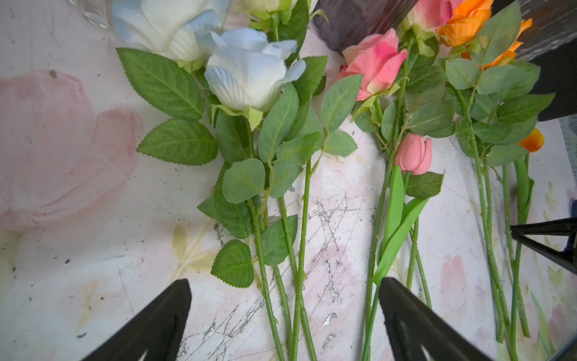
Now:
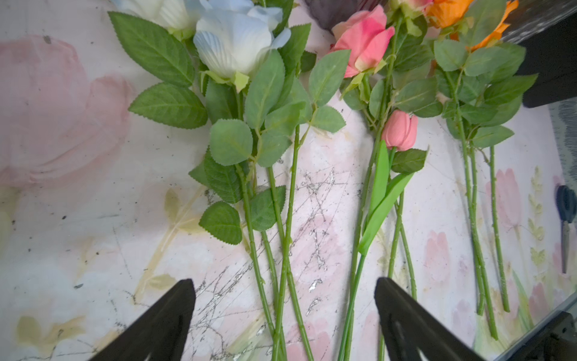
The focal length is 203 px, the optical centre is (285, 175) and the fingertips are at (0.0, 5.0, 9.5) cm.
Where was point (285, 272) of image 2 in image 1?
[298, 309]
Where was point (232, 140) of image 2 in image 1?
[245, 178]
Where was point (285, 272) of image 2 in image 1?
[298, 308]
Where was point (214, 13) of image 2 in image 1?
[228, 50]
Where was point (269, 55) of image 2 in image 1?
[283, 89]
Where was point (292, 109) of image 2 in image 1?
[305, 139]
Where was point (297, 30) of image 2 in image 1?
[311, 62]
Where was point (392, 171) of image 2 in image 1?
[406, 196]
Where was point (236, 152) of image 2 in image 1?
[248, 188]
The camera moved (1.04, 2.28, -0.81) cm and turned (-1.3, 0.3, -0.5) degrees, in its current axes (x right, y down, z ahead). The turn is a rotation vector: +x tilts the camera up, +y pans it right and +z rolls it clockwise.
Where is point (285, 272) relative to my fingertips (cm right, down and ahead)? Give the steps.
Same point in image 1: (298, 309)
Lens distortion: small, but non-square pixels can throw off triangulation
Estimated depth ≈ 19.4 cm
Right of the camera ≈ 0.0 cm
Down from the camera ≈ 8.7 cm
From the fingertips = (right, down, depth) - fingertips = (0.0, 8.7, 19.4) - (0.0, 5.0, 9.5) = (0.0, 3.7, 9.9) cm
Would the fingertips close on that exact spot? no
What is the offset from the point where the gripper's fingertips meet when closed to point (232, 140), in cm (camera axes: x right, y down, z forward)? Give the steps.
Same point in image 1: (245, 178)
Lens distortion: small
Corrected for the turn = (245, 178) rotated by (1.3, -0.3, 0.5) degrees = (244, 173)
Parallax in y = 173 - 140 = 33 px
Pixels from centre = 173 - 175 = -2 px
Depth = (focal length · move down - pixels from centre · move ahead) / parallax = (203 · 2.28 - (-2) · (-0.81)) / 33 = (462.84 - 1.62) / 33 = 461.22 / 33 = 14.0 cm
Right of the camera = (x - centre x) · depth / focal length = (232 - 285) · 14.0 / 203 = -3.7 cm
Down from the camera = (y - centre y) · depth / focal length = (140 - 175) · 14.0 / 203 = -2.4 cm
From the fingertips = (right, down, depth) - fingertips = (-3.7, -2.4, 14.0) - (0.0, 5.0, 9.5) = (-3.7, -7.4, 4.5) cm
Would the fingertips close on that exact spot? no
